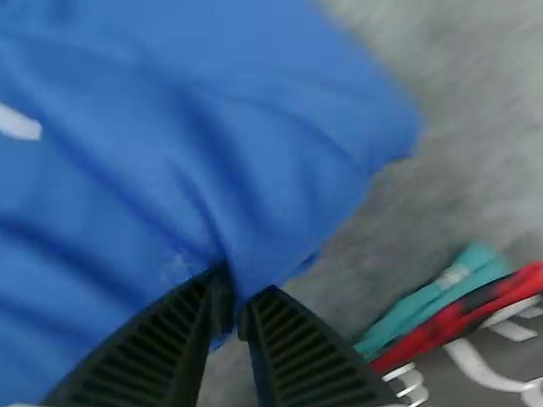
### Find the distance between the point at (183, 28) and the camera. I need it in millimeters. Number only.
178

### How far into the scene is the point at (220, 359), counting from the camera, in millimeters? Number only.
227

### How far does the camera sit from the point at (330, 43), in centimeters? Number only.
18.8

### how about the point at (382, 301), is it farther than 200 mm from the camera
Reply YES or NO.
YES

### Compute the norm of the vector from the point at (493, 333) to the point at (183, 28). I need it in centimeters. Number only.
18.6

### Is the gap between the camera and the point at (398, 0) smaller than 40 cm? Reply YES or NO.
YES

